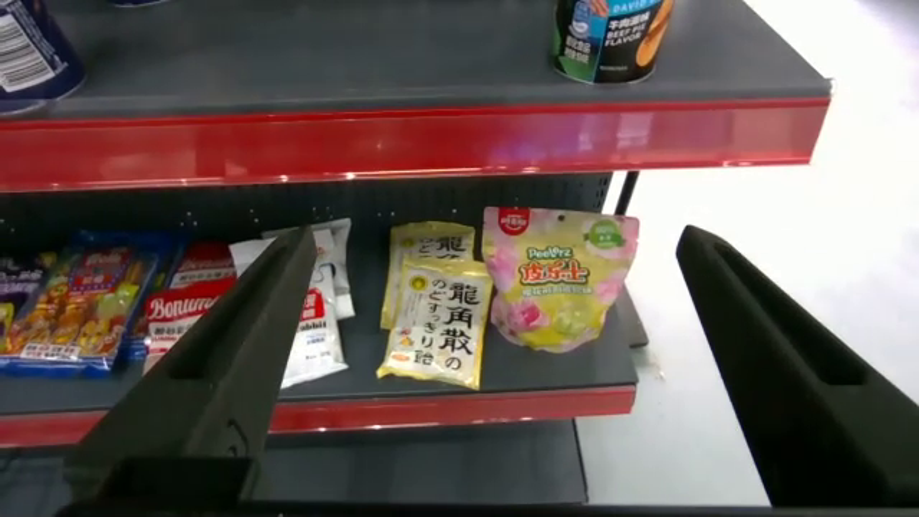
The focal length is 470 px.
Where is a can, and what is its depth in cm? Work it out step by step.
Pixel: (610, 30)
Edge pixels: (554, 41), (661, 41)
Apparent span = 661 − 554 = 107 px
Actual span ≈ 6.3 cm
Distance = focal length × actual span / apparent span = 470 × 6.3 / 107 = 27.7 cm
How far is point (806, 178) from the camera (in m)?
1.697
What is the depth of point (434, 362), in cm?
62.7
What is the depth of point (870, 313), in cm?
138.1
